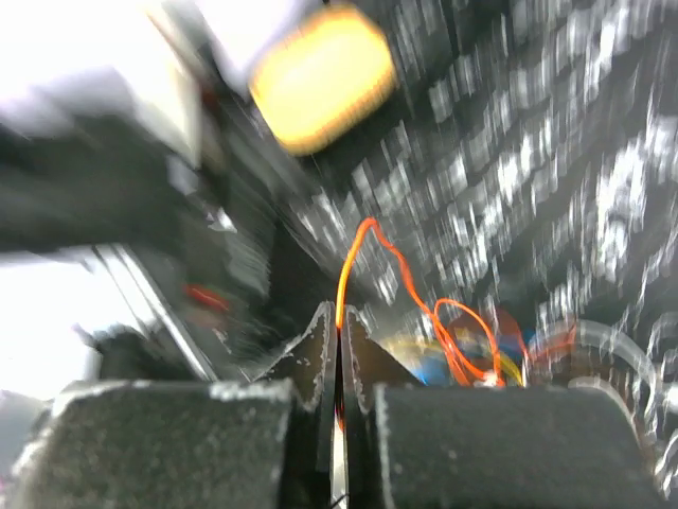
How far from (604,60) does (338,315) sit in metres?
0.549

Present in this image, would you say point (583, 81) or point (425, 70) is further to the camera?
point (425, 70)

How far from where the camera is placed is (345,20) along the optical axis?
0.674 m

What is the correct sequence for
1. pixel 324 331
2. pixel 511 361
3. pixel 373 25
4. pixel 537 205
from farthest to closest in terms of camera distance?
pixel 373 25, pixel 537 205, pixel 511 361, pixel 324 331

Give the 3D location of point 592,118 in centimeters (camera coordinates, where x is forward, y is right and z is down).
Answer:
(47.4, 28.8, -16.3)

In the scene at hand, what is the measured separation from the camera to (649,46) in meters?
0.481

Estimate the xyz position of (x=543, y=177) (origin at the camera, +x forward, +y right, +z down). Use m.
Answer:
(0.470, 0.229, -0.093)

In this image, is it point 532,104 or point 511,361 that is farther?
point 532,104

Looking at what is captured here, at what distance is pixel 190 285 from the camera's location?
16.6 cm

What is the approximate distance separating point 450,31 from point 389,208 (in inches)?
11.85

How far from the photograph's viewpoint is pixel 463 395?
3.3cm

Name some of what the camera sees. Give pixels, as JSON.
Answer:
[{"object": "orange cable", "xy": [410, 283]}]

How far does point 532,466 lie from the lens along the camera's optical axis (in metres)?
0.030

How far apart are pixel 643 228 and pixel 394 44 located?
0.445 m

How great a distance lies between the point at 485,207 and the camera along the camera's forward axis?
0.483 meters

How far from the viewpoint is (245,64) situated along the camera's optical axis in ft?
2.176

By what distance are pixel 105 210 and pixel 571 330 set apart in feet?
1.336

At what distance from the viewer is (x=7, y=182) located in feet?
0.444
